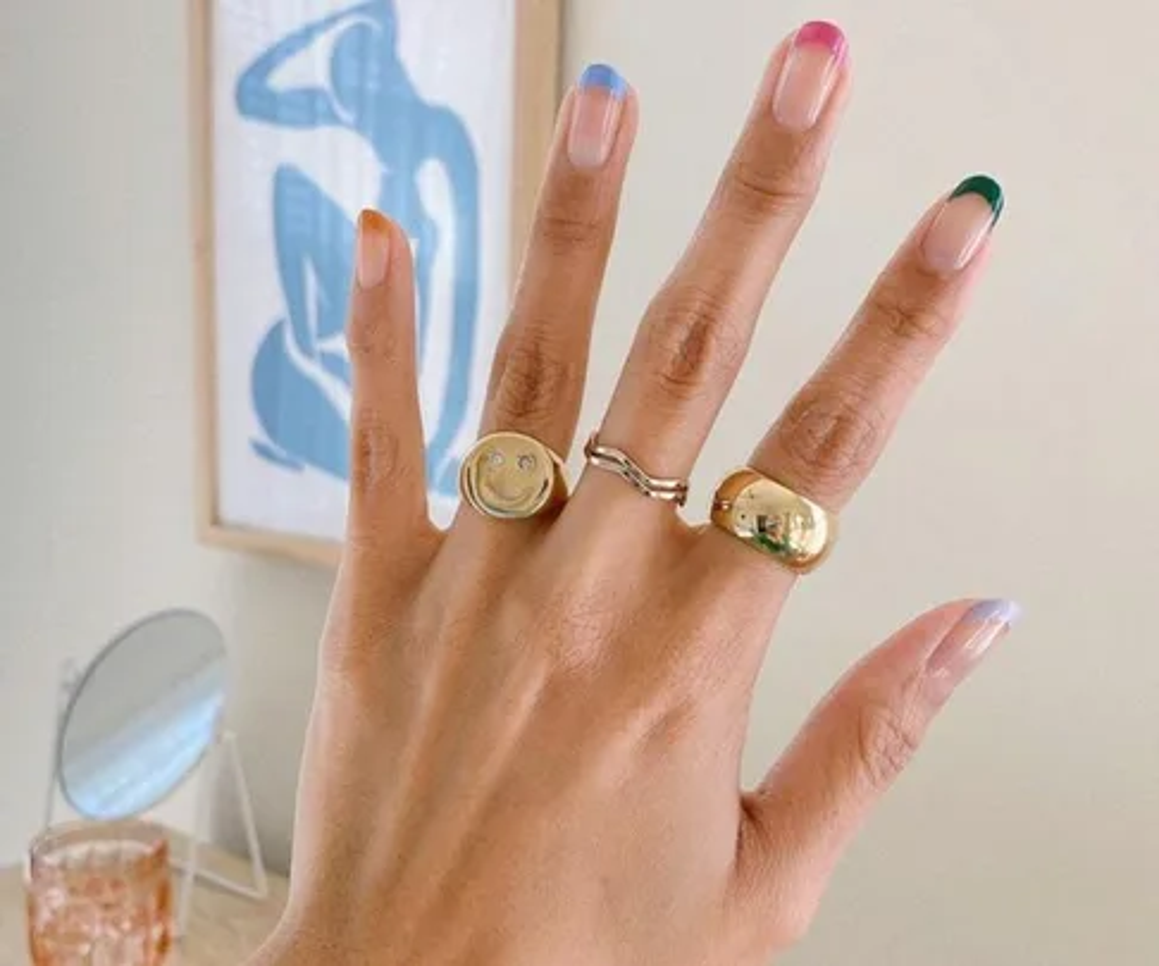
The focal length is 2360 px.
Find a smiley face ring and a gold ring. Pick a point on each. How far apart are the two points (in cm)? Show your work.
Smiley face ring: pixel (511, 478), depth ≈ 37.8 cm
Gold ring: pixel (773, 521), depth ≈ 36.5 cm
Gap across the image ≈ 4.1 cm
Depth gap = 37.8 - 36.5 = 1.3 cm
Total distance = √(gap across the image² + depth gap²) = √(4.1² + 1.3²) = 4.3 cm
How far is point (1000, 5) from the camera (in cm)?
53.2
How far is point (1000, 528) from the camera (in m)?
0.542
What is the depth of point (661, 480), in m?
0.373
